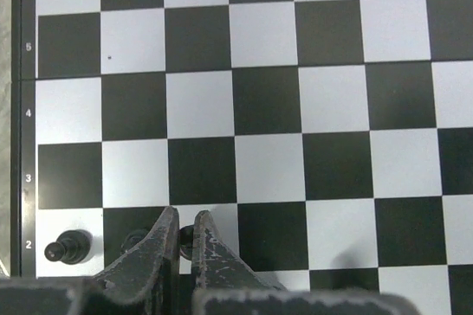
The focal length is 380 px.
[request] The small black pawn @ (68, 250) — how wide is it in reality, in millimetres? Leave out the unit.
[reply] 15
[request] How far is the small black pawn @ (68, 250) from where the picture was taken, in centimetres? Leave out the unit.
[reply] 16.3
